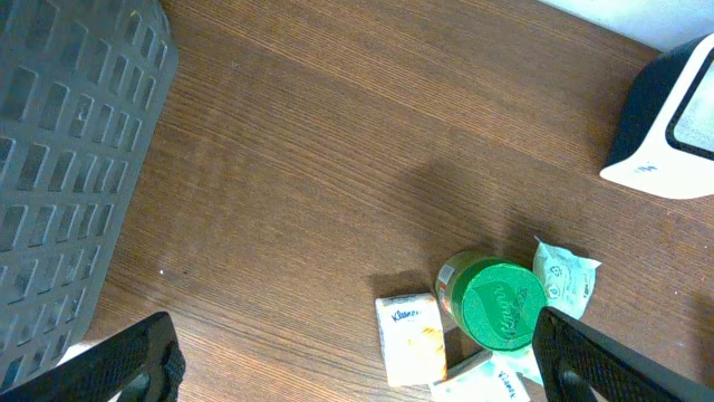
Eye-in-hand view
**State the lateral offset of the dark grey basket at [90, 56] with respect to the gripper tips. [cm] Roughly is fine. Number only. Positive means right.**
-17

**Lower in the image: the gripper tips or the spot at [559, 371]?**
the spot at [559, 371]

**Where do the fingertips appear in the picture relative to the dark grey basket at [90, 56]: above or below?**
below

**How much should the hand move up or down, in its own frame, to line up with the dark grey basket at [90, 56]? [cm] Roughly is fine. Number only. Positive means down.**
-5

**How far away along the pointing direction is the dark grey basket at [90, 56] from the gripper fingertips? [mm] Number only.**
173

